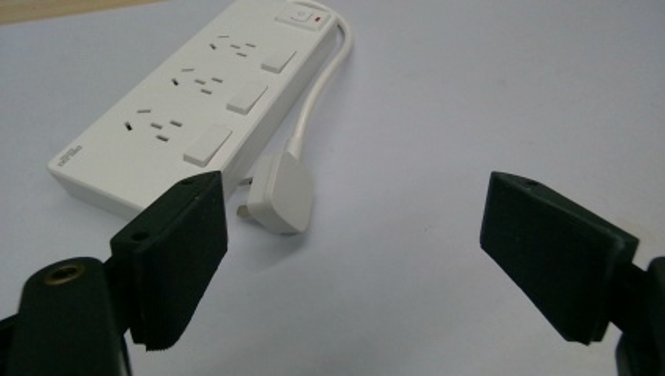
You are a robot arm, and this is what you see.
If the robot collected items in top-down order as shown in the photo, which of the power strip near <192, 124> or the plug near <279, 199> would be collected later? The plug
If I pad the canvas so the switch near <204, 148> ends up centred, which side needs no padding, left or right? Right
